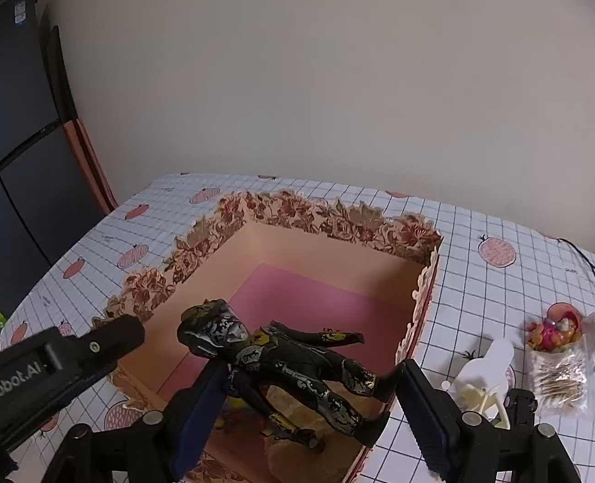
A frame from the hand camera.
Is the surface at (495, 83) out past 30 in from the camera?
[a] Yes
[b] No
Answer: b
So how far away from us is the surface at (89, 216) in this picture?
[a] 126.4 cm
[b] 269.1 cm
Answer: a
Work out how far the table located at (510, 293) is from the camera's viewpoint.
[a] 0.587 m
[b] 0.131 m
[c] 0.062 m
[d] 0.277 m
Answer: d
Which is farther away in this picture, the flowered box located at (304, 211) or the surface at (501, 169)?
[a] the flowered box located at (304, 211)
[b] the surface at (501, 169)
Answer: b
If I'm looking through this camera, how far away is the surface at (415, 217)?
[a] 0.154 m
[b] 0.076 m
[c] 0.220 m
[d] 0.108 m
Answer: c
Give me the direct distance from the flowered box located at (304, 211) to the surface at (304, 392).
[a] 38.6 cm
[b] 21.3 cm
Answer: b
